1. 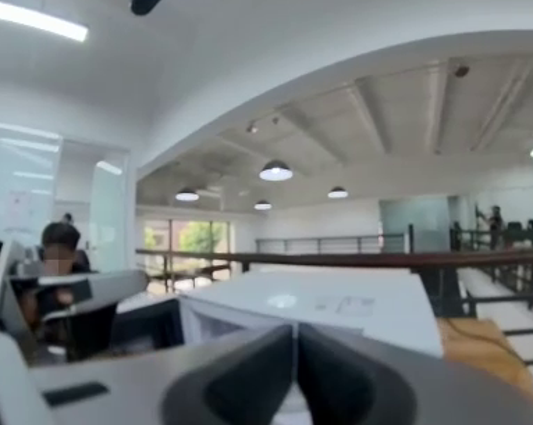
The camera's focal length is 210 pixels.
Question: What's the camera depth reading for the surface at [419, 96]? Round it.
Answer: 2.8 metres

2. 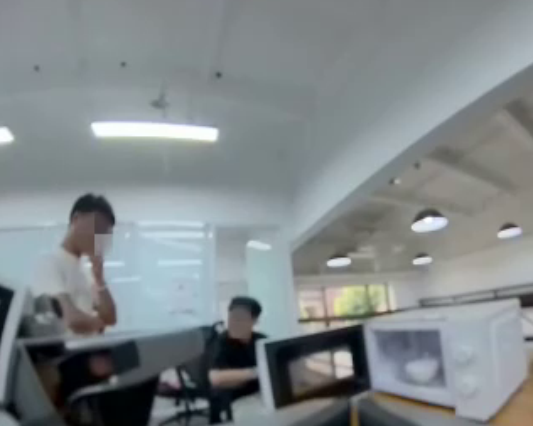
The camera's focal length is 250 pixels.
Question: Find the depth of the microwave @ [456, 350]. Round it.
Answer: 0.4 metres

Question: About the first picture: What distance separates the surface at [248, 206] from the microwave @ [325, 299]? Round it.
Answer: 5.5 metres

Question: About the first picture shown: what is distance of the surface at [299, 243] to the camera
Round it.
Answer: 5.6 metres

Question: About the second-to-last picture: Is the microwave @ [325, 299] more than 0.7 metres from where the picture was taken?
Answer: no

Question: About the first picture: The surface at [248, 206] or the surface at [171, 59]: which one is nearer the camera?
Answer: the surface at [171, 59]

